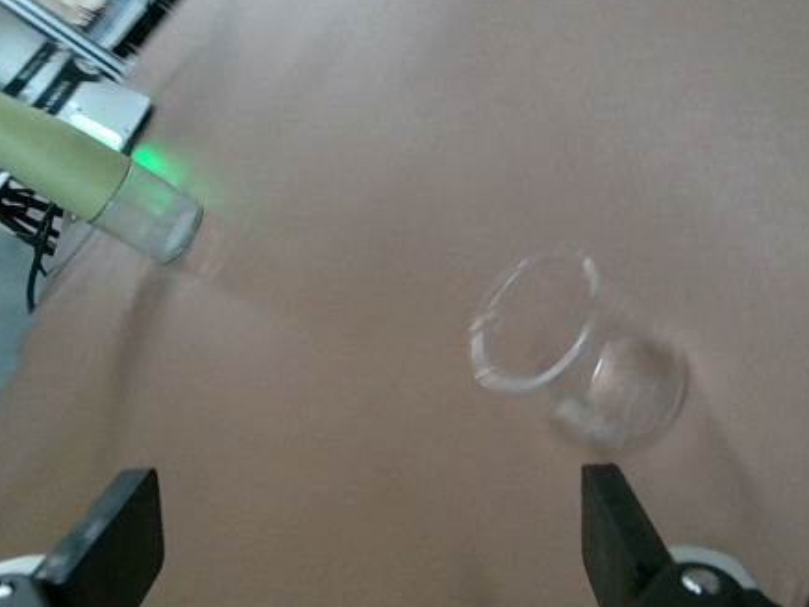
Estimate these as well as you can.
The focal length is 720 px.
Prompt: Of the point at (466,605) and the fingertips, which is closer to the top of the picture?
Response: the fingertips

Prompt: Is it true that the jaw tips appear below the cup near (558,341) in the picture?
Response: yes

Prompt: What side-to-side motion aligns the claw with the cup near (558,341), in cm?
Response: 6.8 centimetres right

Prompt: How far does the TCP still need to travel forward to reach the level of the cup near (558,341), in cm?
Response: about 12.9 centimetres

